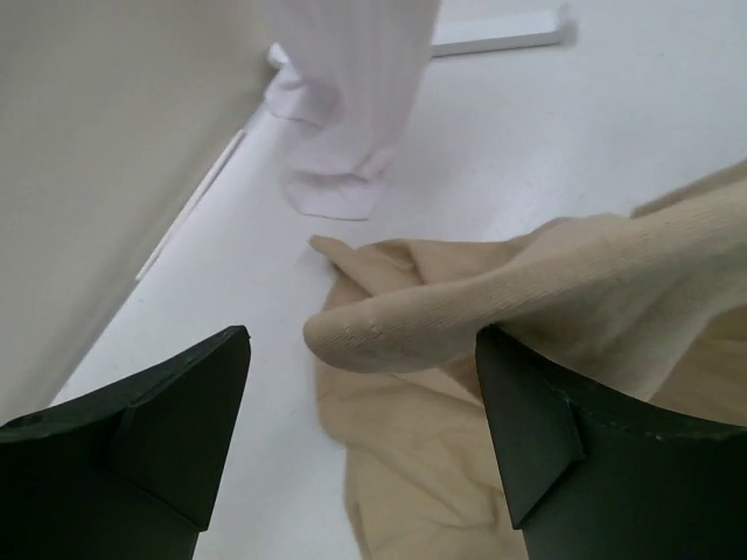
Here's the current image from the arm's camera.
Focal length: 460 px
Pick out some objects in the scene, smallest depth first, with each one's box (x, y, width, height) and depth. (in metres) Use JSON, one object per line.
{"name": "beige cloth", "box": [305, 161, 442, 399], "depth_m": 0.121}
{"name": "white cloth", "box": [265, 0, 175, 219], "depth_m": 0.412}
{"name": "white plastic bar", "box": [135, 128, 110, 154], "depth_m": 0.583}

